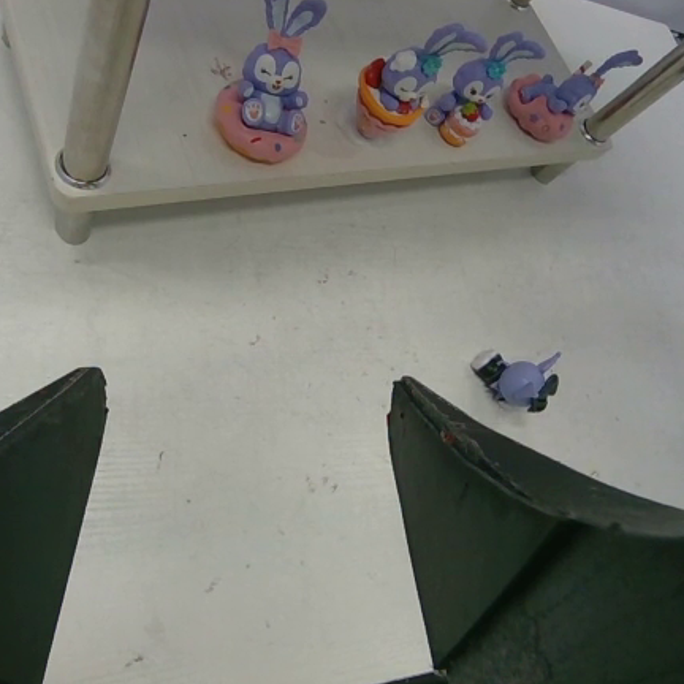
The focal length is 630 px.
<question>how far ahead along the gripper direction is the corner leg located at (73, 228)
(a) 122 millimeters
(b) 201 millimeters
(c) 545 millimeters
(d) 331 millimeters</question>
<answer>(b) 201 millimeters</answer>
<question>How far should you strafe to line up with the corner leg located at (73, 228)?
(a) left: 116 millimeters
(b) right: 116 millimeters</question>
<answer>(a) left: 116 millimeters</answer>
